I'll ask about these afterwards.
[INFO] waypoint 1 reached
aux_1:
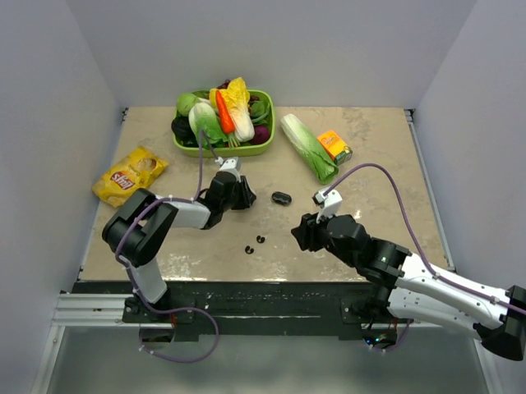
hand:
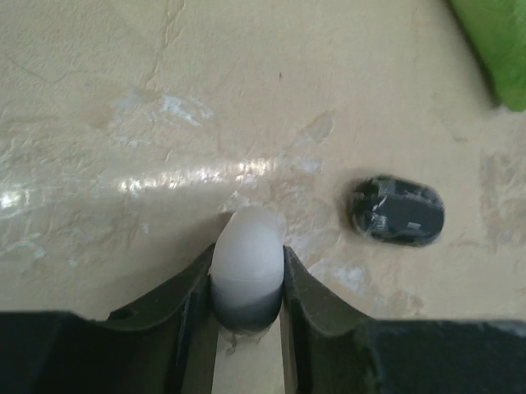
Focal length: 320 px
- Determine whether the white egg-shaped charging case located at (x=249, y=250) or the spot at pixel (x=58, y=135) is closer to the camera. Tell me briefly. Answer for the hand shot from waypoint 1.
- The closer one is the white egg-shaped charging case located at (x=249, y=250).
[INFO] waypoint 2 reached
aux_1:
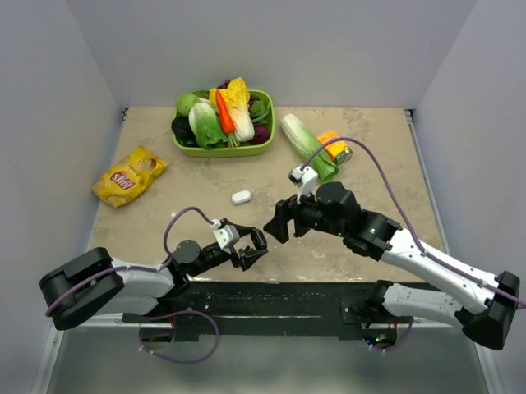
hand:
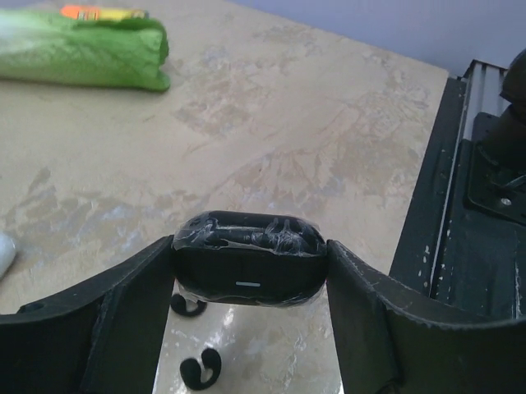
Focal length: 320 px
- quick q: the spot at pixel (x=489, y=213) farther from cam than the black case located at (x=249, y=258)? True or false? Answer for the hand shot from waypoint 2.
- True
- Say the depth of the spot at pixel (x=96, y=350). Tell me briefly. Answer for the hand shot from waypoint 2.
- About 0.079 m from the camera.
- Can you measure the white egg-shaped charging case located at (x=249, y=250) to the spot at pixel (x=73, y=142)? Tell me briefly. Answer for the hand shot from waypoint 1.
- approx 0.087 m
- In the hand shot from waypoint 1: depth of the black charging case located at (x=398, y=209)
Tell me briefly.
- Roughly 0.176 m from the viewpoint.
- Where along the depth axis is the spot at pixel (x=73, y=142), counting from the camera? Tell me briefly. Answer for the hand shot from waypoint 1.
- Looks like 0.129 m.
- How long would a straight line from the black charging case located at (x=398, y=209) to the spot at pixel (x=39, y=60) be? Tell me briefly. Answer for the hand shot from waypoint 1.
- The distance is about 0.181 m.
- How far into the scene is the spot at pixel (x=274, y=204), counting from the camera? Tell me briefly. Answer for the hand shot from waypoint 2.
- Roughly 0.316 m from the viewpoint.
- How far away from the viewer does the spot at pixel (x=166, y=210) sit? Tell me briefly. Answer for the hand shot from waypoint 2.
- 0.297 m.
